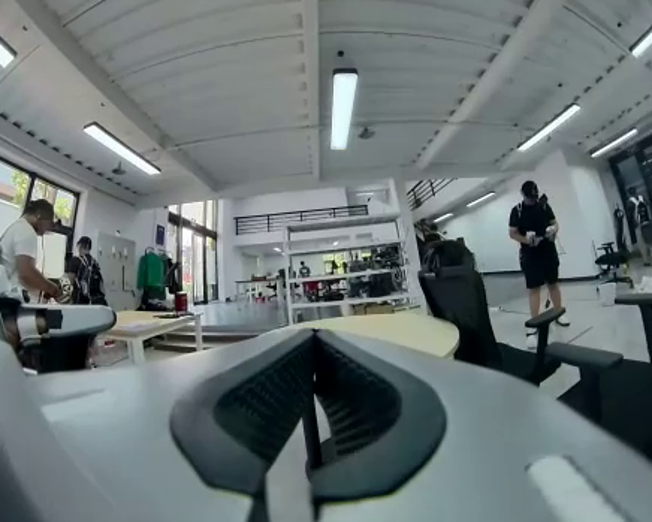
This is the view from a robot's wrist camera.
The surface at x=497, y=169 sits 374 cm from the camera.
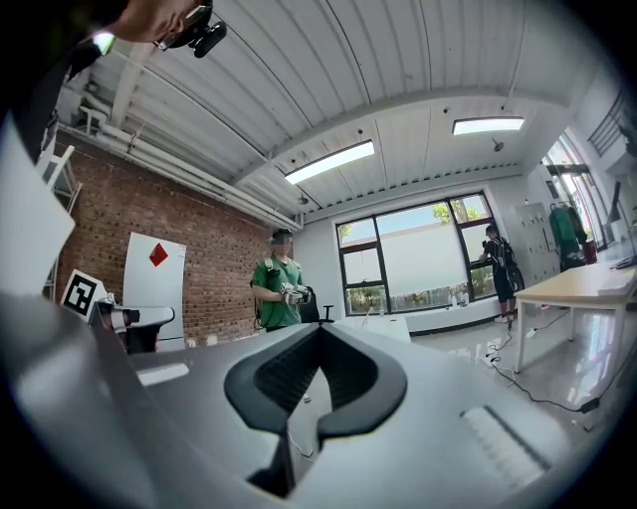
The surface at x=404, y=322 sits 91 cm from the camera.
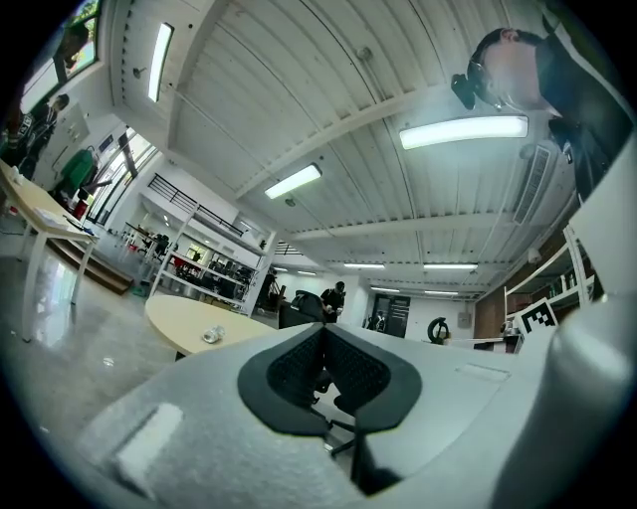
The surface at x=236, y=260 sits 291 cm from the camera.
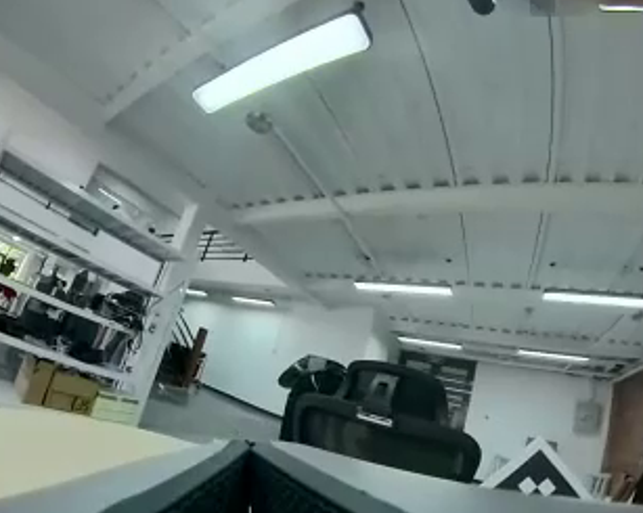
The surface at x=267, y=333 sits 544 cm from the camera.
